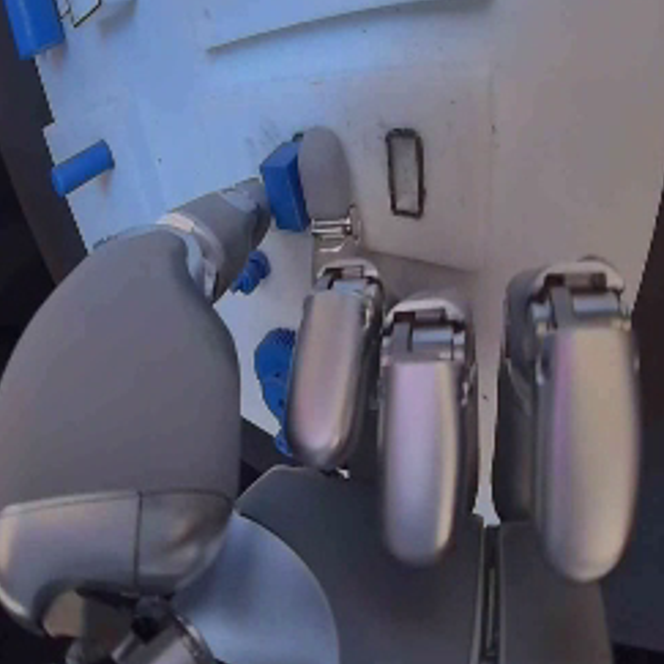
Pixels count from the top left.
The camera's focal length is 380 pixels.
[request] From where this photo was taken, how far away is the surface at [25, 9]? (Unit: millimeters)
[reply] 135
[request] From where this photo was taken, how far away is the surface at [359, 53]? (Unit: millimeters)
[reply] 105
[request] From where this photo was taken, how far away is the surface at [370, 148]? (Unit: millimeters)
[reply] 114
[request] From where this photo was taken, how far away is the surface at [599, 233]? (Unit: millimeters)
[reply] 98
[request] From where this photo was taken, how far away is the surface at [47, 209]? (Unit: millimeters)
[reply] 358
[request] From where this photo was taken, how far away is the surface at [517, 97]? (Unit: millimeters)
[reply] 91
